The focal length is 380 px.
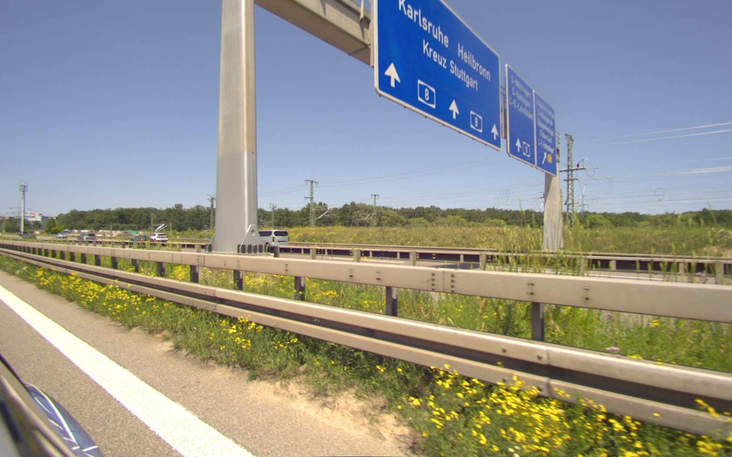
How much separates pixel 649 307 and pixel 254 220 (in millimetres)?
6666

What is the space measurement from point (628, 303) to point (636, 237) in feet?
101

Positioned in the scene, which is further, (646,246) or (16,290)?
(646,246)

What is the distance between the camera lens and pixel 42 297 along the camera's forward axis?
926 cm

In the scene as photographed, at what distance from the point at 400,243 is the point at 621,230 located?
1800 cm

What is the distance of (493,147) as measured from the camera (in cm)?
1649

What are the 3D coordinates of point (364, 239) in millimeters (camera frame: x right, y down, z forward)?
(467, 1329, 41011)

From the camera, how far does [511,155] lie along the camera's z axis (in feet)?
59.6

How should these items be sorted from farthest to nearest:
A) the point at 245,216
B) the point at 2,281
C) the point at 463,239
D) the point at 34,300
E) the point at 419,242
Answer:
the point at 419,242
the point at 463,239
the point at 2,281
the point at 34,300
the point at 245,216

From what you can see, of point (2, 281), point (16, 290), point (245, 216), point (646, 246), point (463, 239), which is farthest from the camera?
point (463, 239)

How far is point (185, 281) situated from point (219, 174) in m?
4.41

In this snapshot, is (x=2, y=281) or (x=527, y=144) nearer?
(x=2, y=281)

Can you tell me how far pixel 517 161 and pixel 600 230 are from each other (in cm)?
1516

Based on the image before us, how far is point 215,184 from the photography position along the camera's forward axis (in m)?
8.22

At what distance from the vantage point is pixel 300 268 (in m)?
8.41

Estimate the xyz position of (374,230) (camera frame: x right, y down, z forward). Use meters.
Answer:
(1.67, 0.40, 43.25)

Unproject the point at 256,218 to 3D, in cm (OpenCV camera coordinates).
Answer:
(-211, -18, 772)

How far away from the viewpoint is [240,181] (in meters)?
7.59

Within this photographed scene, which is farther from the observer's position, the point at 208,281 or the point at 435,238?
the point at 435,238

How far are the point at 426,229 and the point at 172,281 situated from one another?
3168cm

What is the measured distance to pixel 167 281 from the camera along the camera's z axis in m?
10.8

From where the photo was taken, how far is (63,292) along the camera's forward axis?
9038 mm

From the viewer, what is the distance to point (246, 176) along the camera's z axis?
7.56 metres
